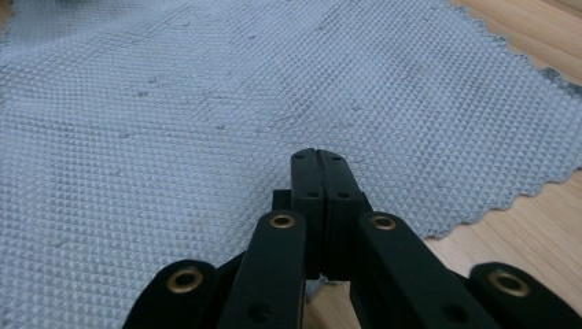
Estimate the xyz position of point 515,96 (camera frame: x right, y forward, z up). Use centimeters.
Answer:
(10.4, 13.7, 3.1)

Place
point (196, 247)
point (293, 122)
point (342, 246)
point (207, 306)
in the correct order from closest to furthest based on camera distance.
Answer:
point (207, 306) → point (342, 246) → point (196, 247) → point (293, 122)

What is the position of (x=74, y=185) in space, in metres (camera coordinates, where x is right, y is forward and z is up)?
(-0.092, 0.127, -0.009)

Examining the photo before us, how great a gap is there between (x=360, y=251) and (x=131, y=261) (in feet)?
0.274

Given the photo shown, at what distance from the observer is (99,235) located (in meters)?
0.118

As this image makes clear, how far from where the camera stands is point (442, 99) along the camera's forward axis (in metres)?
0.140

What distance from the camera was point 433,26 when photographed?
163mm

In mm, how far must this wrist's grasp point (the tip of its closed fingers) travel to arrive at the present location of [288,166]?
11

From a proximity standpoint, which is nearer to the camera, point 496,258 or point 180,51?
point 496,258

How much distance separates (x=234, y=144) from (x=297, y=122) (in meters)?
0.031

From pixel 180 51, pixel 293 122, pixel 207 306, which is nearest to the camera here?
pixel 207 306

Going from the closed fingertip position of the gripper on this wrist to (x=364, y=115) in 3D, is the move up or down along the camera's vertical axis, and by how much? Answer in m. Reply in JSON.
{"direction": "up", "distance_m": 0.029}

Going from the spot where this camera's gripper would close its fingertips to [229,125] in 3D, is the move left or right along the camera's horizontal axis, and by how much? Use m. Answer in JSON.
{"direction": "left", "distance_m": 0.037}

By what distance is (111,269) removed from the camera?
11.1 centimetres

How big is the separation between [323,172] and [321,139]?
45 mm

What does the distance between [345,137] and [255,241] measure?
8.3cm

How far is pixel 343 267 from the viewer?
78 mm

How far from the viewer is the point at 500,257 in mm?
105

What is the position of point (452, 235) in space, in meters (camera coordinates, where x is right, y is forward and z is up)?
(0.060, 0.110, -0.026)

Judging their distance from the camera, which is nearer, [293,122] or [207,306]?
[207,306]

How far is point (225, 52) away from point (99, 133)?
0.076 metres

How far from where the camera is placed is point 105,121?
0.138 metres

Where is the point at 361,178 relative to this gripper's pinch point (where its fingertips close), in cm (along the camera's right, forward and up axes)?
(1.9, 0.4, 0.1)

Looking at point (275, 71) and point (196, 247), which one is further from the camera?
point (275, 71)

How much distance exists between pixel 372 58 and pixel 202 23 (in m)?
0.101

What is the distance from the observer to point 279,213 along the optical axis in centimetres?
7.4

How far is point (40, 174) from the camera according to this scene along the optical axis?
0.132 m
